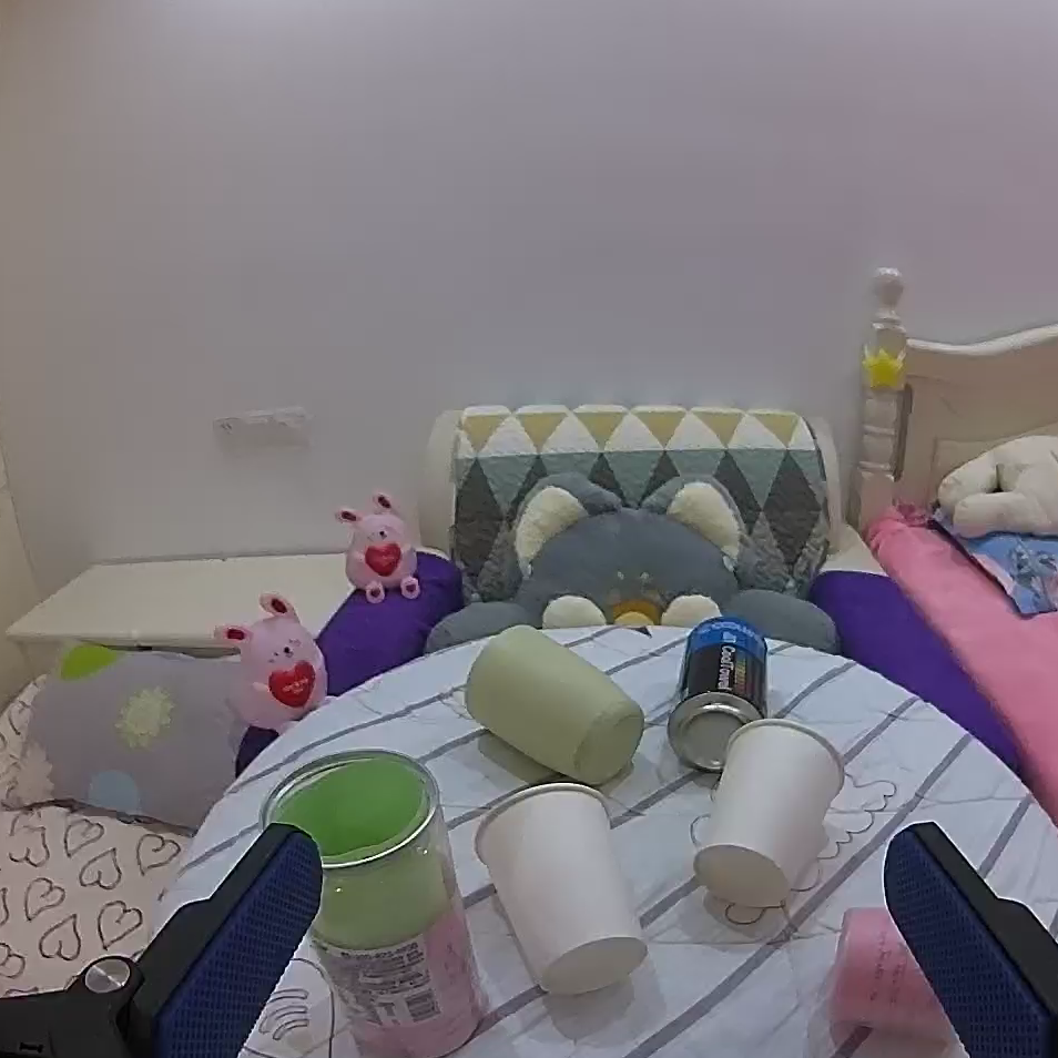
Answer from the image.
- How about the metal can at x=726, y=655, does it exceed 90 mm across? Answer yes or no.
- no
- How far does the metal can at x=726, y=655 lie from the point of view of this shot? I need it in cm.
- roughly 46.0 cm
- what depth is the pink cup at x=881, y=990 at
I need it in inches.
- roughly 9.6 in
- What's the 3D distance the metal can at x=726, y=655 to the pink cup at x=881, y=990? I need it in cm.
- roughly 25.7 cm
